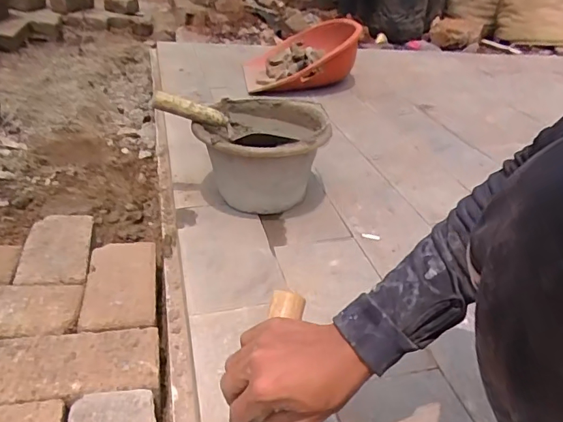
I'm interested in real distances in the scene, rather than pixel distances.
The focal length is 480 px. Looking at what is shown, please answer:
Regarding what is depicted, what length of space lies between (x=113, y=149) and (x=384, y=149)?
0.742 m

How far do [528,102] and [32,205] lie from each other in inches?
52.66

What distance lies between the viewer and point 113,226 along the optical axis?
985 millimetres

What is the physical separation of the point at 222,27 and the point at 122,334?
201.9 cm

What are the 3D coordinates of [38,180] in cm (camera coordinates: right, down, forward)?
(-55.9, -7.1, 110.5)

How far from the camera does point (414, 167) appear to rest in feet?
3.570

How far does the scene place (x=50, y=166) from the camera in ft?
3.886

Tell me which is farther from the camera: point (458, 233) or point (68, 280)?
point (68, 280)

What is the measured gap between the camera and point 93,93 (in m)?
1.718

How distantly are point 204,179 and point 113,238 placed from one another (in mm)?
225

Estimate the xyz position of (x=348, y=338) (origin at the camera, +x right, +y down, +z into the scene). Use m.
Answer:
(0.054, 0.104, 0.389)

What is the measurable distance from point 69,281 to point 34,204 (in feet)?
1.169

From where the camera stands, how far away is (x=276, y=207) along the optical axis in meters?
0.910

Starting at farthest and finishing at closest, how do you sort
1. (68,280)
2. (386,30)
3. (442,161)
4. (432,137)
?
1. (386,30)
2. (432,137)
3. (442,161)
4. (68,280)

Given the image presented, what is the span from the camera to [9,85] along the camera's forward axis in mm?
1635

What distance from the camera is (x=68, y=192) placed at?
1074 mm

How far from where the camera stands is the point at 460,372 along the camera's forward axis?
60.3 centimetres

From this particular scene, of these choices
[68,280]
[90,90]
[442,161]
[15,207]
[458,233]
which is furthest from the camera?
[90,90]

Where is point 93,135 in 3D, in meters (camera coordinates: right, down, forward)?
(-0.544, -0.219, 1.388)

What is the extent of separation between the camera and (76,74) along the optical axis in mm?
1867

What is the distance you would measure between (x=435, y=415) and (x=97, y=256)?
551 millimetres

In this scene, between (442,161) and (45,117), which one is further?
(45,117)

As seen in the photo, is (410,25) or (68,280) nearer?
(68,280)
